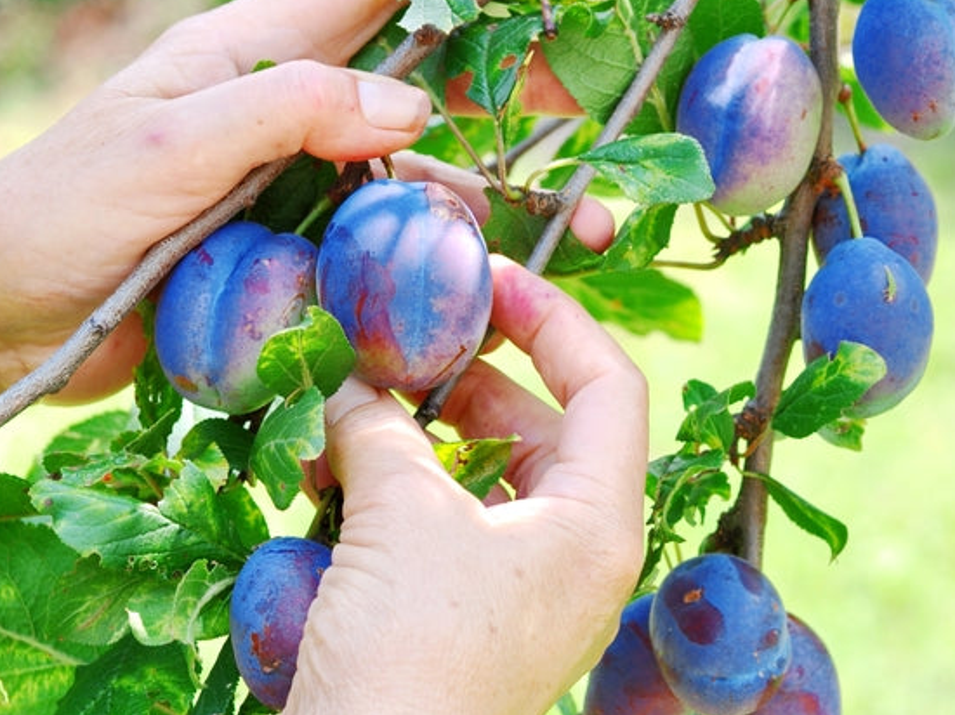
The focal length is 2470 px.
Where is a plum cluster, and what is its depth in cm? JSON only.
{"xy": [353, 276], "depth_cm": 52.5}
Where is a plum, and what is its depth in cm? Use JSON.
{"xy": [407, 282], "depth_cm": 52.1}
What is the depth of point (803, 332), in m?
0.576
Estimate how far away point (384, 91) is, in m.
0.566
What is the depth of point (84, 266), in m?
0.626
